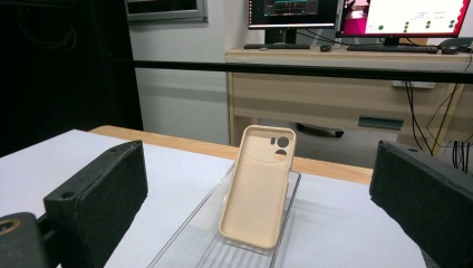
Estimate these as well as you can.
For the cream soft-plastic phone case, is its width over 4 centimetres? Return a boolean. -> true
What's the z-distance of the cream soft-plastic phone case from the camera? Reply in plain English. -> Roughly 32.5 centimetres from the viewpoint.
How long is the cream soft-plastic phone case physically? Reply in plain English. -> Estimated 16.9 centimetres.
